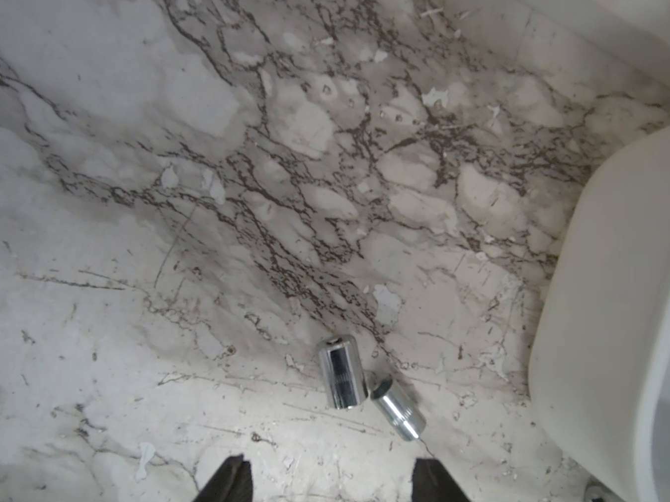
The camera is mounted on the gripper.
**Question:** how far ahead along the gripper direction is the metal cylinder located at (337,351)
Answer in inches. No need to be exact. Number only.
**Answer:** 2

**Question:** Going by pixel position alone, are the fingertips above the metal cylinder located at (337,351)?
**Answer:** no

